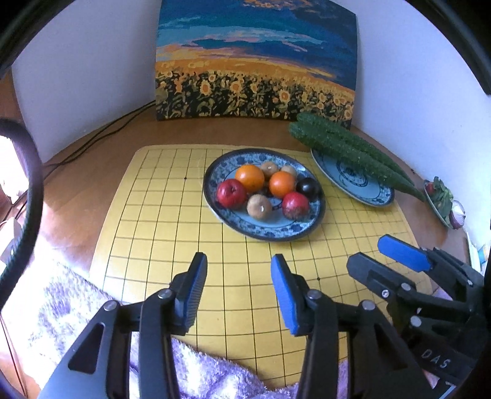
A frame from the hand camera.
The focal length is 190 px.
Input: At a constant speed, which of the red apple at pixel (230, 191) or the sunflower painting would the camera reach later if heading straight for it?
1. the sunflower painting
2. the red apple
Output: 1. the sunflower painting
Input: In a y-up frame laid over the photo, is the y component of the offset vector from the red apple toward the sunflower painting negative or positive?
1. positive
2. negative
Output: 1. positive
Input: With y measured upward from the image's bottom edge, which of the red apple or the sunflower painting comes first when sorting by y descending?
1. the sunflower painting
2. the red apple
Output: 1. the sunflower painting
